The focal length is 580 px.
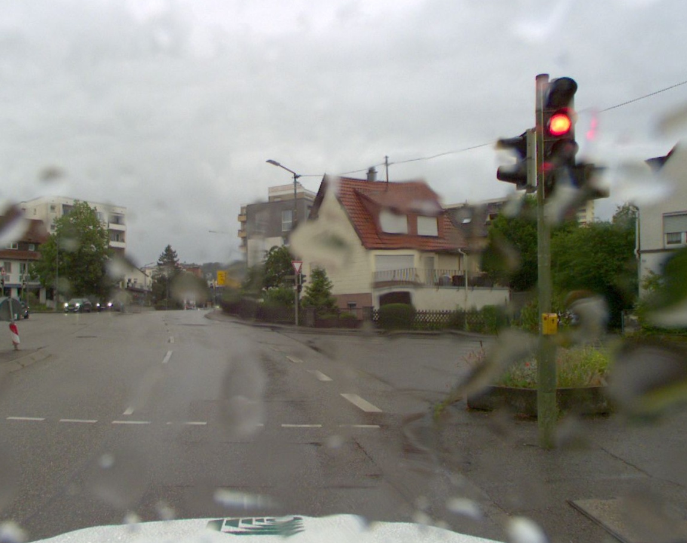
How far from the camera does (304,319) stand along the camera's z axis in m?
31.7

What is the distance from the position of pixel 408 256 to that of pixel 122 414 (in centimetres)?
2855

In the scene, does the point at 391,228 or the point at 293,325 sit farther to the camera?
the point at 391,228

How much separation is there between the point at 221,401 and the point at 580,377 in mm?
4699

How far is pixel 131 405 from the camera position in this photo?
7.92 metres

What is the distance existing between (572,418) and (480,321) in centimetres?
1967

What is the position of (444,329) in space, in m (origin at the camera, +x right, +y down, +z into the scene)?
(4.31, 2.61, 27.18)

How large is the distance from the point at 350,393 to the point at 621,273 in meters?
24.7

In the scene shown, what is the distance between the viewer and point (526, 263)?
41601 millimetres

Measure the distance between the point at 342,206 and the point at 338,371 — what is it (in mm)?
23730

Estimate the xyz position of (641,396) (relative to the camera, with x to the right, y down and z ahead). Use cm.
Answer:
(376, 163, 822)

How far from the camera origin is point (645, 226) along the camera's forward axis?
1026 inches

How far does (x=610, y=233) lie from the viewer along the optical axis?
31452 millimetres

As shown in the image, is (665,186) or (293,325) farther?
(293,325)

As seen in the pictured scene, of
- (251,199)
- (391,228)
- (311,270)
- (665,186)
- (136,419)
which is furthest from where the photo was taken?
(251,199)

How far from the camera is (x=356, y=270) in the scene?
3451 cm

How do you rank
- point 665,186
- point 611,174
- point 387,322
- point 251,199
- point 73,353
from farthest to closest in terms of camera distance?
point 251,199, point 387,322, point 665,186, point 73,353, point 611,174

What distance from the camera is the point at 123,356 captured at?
45.8ft

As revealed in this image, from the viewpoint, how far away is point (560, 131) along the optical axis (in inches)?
229

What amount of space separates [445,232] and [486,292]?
5.85 meters

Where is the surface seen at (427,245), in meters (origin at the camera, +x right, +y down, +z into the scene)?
(4.64, -1.44, 35.93)

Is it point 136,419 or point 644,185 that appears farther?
point 644,185

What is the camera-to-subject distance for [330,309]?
32.2 metres
